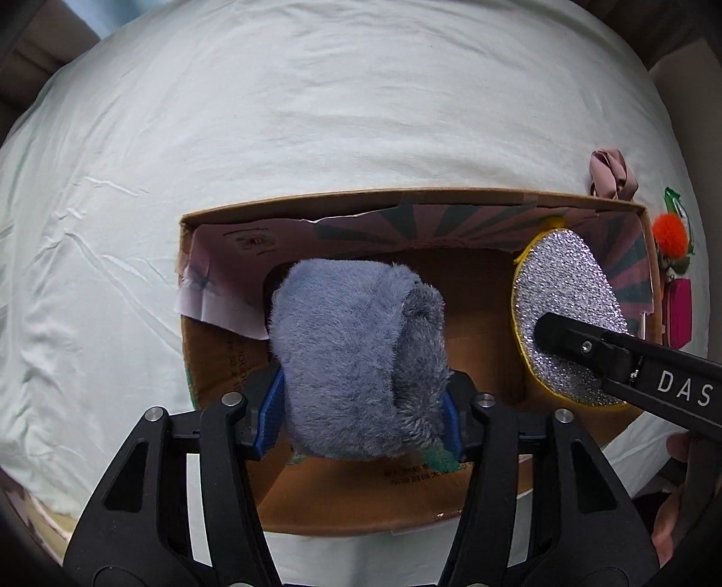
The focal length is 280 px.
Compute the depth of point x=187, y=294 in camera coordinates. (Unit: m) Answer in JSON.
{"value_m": 0.109}
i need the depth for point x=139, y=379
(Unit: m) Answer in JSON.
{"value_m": 0.191}
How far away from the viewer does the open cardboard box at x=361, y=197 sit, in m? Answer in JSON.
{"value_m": 0.114}
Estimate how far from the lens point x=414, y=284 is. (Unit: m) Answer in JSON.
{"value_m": 0.093}
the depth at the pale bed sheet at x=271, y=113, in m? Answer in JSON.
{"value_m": 0.217}
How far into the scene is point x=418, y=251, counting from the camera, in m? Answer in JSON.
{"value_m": 0.200}
